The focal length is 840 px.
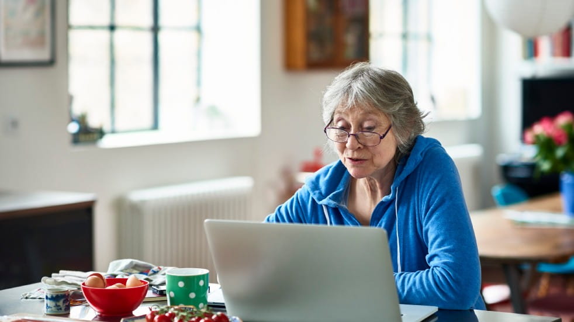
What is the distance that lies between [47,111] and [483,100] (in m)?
4.37

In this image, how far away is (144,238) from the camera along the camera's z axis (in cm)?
420

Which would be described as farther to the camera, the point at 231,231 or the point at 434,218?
the point at 434,218

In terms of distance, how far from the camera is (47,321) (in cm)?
160

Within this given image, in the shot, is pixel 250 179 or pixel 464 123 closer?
pixel 250 179

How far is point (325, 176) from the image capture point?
7.40 ft

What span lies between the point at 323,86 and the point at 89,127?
1853 millimetres

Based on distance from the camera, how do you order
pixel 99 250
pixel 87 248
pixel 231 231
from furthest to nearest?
1. pixel 99 250
2. pixel 87 248
3. pixel 231 231

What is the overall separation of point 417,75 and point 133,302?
211 inches

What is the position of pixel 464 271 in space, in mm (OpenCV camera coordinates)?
(394, 245, 1866)

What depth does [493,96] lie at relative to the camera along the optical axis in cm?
721

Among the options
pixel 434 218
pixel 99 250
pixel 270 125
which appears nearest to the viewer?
pixel 434 218

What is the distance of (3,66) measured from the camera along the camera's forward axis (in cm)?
356

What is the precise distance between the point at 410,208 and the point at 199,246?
2635mm

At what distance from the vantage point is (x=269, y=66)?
5.11 metres

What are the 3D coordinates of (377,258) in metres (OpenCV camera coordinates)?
(0.16, 0.17, 1.51)

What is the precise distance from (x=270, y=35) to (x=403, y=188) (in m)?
3.13

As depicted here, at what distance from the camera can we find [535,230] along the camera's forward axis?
3721 mm

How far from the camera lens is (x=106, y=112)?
4.45m

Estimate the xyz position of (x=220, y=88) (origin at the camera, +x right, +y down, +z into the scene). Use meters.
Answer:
(-0.40, -0.44, 5.09)

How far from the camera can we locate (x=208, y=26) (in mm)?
5016

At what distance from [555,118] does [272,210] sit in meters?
2.53

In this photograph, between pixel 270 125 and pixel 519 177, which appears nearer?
pixel 270 125
